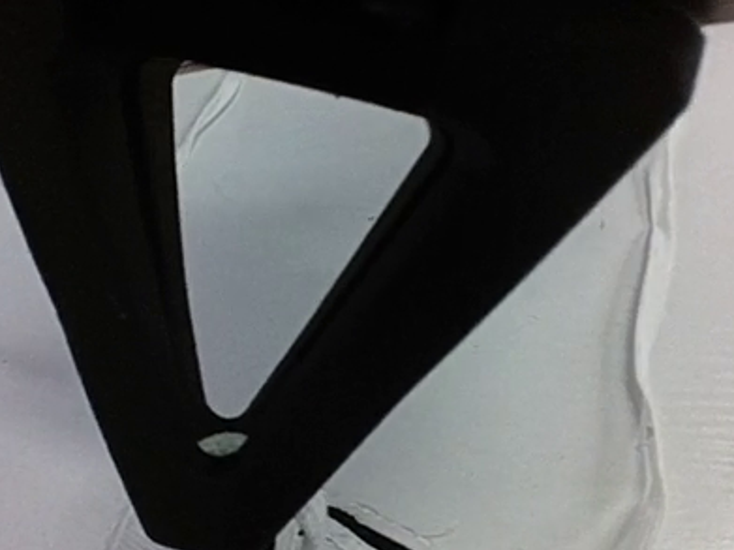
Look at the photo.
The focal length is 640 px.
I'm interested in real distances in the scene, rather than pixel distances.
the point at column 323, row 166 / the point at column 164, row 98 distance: 21 centimetres
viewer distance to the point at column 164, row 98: 7 centimetres
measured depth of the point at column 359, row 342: 6 centimetres
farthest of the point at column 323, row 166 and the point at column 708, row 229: The point at column 323, row 166
